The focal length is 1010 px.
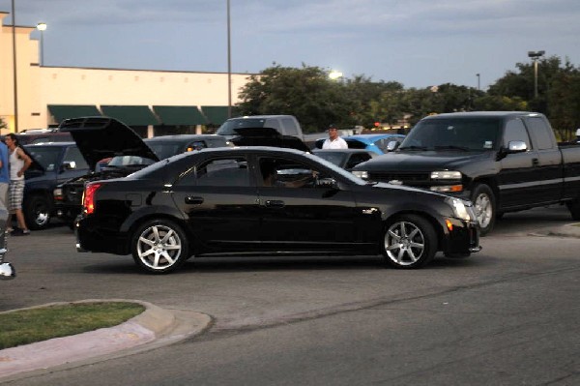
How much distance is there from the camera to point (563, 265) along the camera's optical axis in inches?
500

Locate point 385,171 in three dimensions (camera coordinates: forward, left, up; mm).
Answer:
(16500, -1551, 346)

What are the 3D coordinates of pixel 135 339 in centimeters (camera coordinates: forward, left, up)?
(841, 128, -121)

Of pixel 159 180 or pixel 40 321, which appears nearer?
pixel 40 321

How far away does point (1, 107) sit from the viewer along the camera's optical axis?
59.2 metres

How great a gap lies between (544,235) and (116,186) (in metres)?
7.87

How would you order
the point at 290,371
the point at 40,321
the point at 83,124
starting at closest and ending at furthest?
the point at 290,371 → the point at 40,321 → the point at 83,124

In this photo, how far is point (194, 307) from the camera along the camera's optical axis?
10.1 metres

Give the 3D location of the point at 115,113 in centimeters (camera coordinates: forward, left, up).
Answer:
(6325, 1089, 495)

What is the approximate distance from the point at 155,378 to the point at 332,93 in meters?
46.0

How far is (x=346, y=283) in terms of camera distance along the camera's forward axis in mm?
11461

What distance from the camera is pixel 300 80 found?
51.8m

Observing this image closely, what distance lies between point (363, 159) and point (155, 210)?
32.2ft

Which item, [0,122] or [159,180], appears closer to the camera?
[159,180]

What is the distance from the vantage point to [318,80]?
172 ft

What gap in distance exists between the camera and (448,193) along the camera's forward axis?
16172 millimetres

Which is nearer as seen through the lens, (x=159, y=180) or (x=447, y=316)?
(x=447, y=316)

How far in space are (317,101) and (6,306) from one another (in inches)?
1662

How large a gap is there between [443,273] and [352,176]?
1771 mm

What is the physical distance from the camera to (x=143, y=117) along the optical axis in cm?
6475

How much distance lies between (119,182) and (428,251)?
3968 mm

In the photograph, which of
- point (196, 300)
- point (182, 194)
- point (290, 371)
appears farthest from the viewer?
point (182, 194)

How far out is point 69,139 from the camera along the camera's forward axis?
26.5 meters
